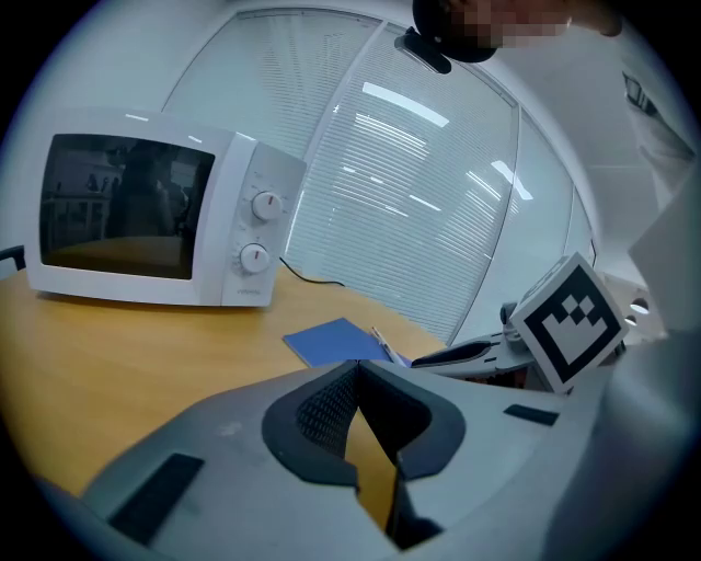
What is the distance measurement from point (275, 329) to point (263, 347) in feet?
0.158

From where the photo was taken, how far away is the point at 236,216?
181 millimetres

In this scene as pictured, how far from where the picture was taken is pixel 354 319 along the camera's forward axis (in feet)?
1.204

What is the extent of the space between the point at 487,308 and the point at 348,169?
3.660ft

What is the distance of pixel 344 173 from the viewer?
0.625m

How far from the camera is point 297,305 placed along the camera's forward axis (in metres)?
0.342

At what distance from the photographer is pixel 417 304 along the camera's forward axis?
81.2 centimetres

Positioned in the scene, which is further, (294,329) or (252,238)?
(294,329)

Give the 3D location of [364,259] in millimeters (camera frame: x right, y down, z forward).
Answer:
(49, -93, 727)

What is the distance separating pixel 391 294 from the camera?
2.569 ft

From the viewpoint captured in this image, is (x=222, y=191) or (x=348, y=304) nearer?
(x=222, y=191)

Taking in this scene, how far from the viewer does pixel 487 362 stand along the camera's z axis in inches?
4.09

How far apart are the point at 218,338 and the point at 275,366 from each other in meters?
0.086

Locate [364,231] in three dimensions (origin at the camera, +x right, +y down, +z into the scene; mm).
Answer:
(48, -209, 697)

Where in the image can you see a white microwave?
(153, 218)

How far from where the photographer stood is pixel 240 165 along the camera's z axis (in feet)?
0.499

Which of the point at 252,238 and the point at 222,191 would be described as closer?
the point at 222,191

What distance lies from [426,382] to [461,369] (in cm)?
8.1
